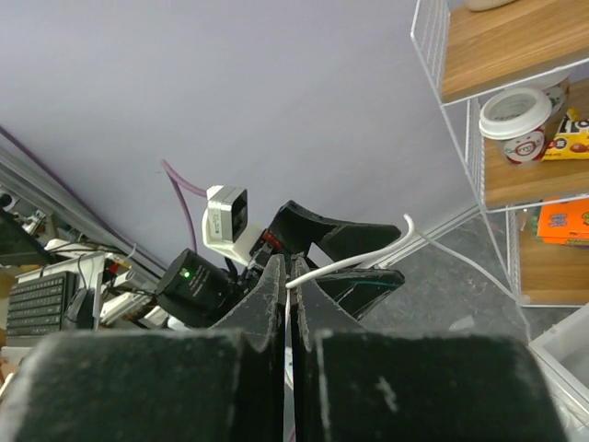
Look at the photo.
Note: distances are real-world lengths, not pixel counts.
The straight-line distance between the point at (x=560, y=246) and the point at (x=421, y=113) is 32.0 centimetres.
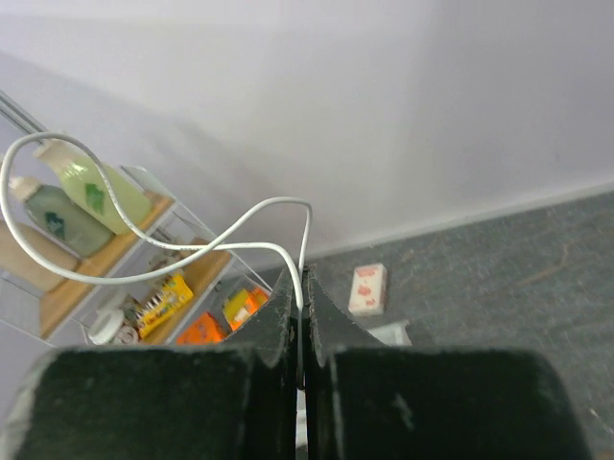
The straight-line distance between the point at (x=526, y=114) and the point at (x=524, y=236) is 22.0 centimetres.
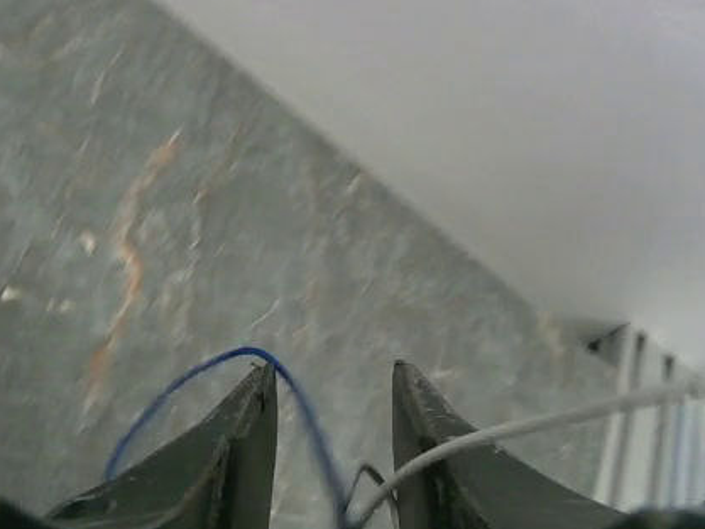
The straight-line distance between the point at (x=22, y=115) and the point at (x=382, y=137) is 23.4 centimetres.
